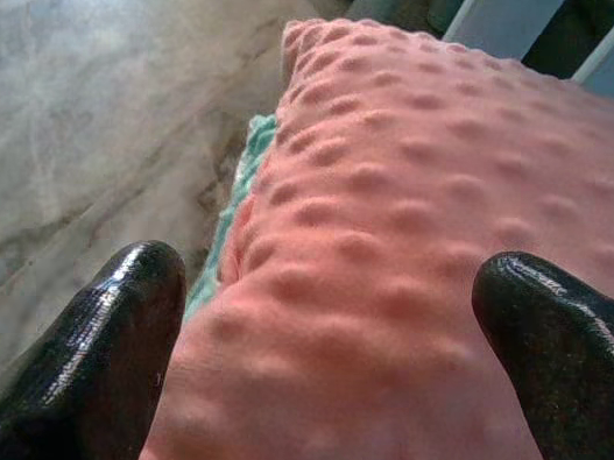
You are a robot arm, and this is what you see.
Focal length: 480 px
Input: From where this photo was taken, how far away is the pink fabric near 390,252 in cm?
Output: I'd say 13.2 cm.
Input: depth check: point 345,346 beyond point 506,14?
Output: No
Input: Is the distance from the camera to point 387,253 smaller than the distance from the camera to point 542,101?
Output: Yes
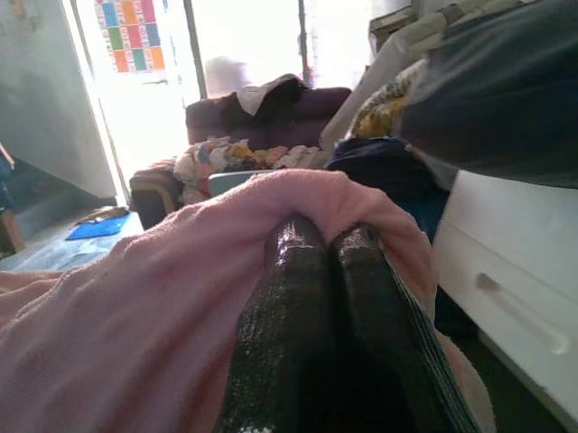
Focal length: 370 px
Input: From where this photo was taken, how far away is point 340,205 in cm?
Output: I'd say 9.9 cm.
Input: depth check: point 256,197 beyond the white drawer near 514,288?
Output: No
Input: Is the distance from the camera to point 520,267 smaller than the distance from the camera to the pink fabric near 117,334?
Output: No
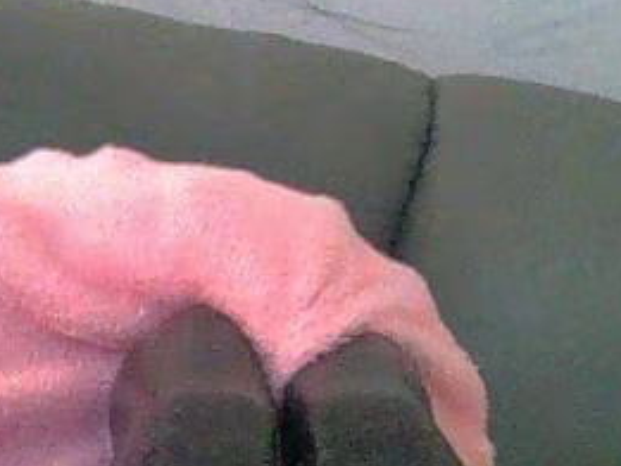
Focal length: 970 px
Input: From where this photo was taken, how far away is point 77,291 in cm?
Output: I'd say 10.3 cm.
Input: depth check: point 267,452 beyond point 39,279?
Output: No
Input: Is the distance from the camera to point 53,369 smaller than the distance from the camera to point 427,150?
Output: Yes
